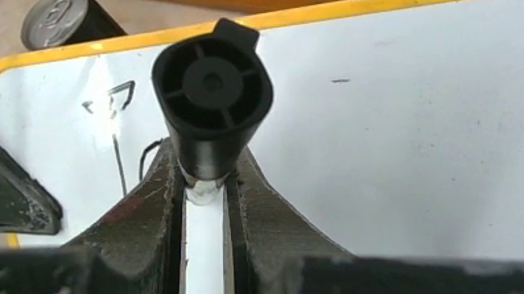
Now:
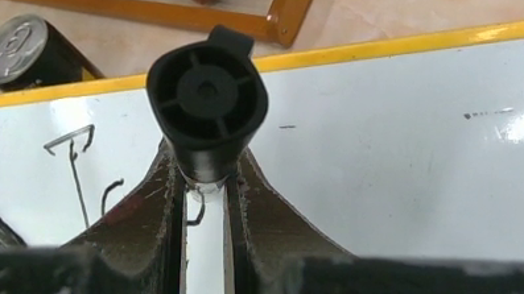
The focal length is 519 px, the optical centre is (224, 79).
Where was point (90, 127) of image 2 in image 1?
[130, 83]
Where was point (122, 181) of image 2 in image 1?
[159, 144]
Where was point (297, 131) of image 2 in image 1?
[351, 85]
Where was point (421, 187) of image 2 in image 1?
[489, 151]
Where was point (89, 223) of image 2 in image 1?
[124, 189]
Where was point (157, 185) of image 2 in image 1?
on the gripper
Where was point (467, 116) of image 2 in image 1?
out of view
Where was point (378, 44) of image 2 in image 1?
out of view
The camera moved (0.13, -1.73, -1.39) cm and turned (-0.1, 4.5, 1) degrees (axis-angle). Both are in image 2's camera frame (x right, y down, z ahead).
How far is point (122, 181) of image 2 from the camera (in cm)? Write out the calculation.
In image 1: (159, 144)
Lens distortion: small
With the camera's turn undone = (159, 144) rotated by (0.1, -4.5, -1) degrees = (118, 145)
Disparity in y = 145 - 181 = -36 px
Pixels from centre = 145 - 79 = 66 px
Depth = (focal length × move down - pixels from centre × move ahead) / disparity = (519 × (-1.73) - 66 × (-1.39)) / (-36) = (-897.87 - (-91.74)) / (-36) = -806.13 / (-36) = 22.4 cm
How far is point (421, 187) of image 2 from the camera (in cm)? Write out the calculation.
In image 1: (489, 151)
Lens distortion: small
With the camera's turn undone = (489, 151) rotated by (0.1, -4.5, -1) degrees = (441, 143)
Disparity in y = 143 - 187 = -44 px
Pixels from centre = 143 - 79 = 64 px
Depth = (focal length × move down - pixels from centre × move ahead) / disparity = (519 × (-1.73) - 64 × (-1.39)) / (-44) = (-897.87 - (-88.96)) / (-44) = -808.91 / (-44) = 18.4 cm
